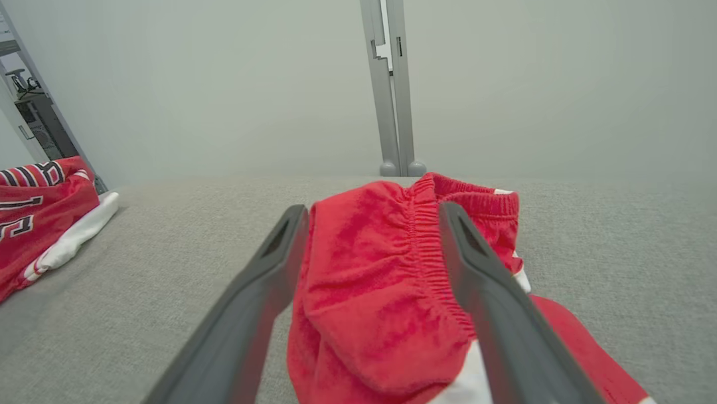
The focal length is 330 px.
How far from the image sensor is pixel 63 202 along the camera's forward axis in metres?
0.366

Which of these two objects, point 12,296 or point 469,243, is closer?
point 469,243

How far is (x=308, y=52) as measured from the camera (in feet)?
2.158

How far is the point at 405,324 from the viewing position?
14.1 centimetres

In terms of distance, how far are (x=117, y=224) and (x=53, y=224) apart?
0.064m

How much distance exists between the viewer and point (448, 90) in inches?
24.36

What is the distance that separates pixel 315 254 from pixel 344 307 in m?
0.030

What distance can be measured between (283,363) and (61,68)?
3.719ft

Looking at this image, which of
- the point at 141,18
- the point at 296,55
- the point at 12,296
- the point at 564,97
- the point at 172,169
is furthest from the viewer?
the point at 172,169

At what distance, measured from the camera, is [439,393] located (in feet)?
0.377

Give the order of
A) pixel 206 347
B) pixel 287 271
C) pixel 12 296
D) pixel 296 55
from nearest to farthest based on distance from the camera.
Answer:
pixel 206 347 < pixel 287 271 < pixel 12 296 < pixel 296 55

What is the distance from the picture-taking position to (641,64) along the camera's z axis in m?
0.504

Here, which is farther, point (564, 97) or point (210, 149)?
point (210, 149)

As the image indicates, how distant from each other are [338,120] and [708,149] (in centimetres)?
68.6

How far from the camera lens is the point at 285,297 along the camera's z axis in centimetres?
8.7

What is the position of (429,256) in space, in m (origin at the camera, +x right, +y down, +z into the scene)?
(0.038, 0.029, 0.174)

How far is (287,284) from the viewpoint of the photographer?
8.7 cm

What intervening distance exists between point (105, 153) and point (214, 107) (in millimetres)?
491

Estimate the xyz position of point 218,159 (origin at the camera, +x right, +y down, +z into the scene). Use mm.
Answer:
(-377, -116, 883)

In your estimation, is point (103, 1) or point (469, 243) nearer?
point (469, 243)

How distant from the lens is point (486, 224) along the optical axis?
0.710 feet

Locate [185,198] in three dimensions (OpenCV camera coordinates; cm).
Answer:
(-23.4, -0.5, 44.3)

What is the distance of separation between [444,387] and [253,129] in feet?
2.557
